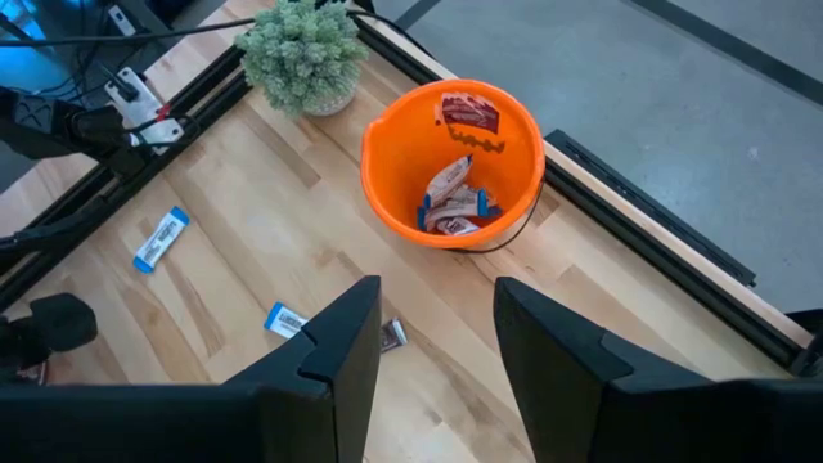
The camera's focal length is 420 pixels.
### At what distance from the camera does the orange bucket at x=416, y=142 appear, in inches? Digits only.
18.1

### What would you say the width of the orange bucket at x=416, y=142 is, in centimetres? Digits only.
16.8

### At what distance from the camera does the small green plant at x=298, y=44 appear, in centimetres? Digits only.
47.6

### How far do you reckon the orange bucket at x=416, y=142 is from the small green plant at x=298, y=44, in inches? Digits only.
7.0

